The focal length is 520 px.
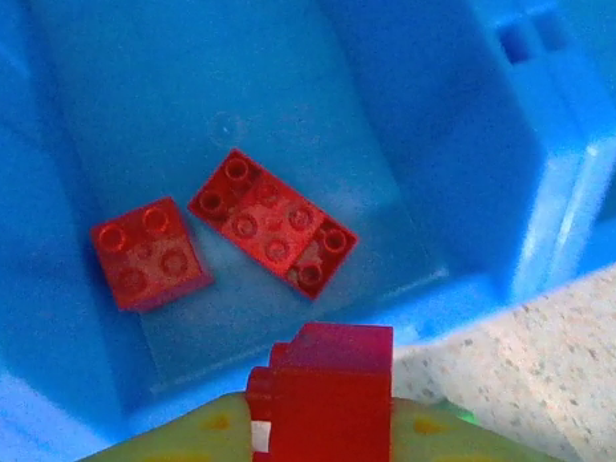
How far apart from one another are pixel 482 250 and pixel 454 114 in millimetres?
47

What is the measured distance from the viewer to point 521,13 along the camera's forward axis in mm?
129

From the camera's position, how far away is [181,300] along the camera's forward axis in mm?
219

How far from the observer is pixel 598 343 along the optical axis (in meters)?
0.23

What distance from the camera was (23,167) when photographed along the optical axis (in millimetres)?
161

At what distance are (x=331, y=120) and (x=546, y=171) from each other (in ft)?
0.41

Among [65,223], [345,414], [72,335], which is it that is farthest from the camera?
[65,223]

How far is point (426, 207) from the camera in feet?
0.68

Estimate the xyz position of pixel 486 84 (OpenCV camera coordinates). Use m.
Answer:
(0.047, -0.039, 0.136)

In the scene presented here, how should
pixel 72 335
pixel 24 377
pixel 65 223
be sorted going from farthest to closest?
pixel 65 223 → pixel 72 335 → pixel 24 377

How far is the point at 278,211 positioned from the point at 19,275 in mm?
101

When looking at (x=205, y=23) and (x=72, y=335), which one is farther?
(x=205, y=23)

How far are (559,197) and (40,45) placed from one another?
22.2 cm

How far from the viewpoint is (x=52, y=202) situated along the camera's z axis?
173 mm

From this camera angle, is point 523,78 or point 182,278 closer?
point 523,78

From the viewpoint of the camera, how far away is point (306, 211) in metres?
0.21

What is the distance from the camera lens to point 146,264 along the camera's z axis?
0.612 feet

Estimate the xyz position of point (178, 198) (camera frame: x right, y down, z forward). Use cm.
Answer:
(-5.7, -1.4, 22.7)

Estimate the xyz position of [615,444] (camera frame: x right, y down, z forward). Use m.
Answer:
(0.134, 0.093, 0.220)

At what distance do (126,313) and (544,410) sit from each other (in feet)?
0.59

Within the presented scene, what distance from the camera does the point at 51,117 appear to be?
0.685ft

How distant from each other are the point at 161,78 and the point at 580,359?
22.7cm

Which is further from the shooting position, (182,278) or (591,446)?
(591,446)
